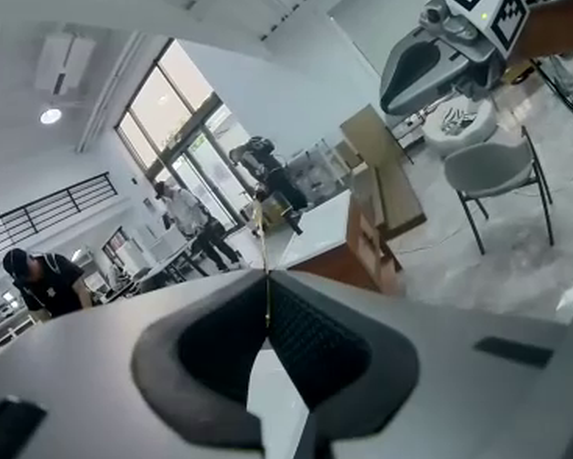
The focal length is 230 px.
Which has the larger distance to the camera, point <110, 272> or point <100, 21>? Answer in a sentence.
Point <110, 272> is more distant.
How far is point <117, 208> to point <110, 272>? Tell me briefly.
10.3 ft or so.
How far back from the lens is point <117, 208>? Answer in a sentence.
The camera is 18.6 ft from point <117, 208>.
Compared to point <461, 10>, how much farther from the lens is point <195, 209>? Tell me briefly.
Around 9.8 ft, I think.
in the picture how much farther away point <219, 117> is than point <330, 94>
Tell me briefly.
By about 3.4 ft.
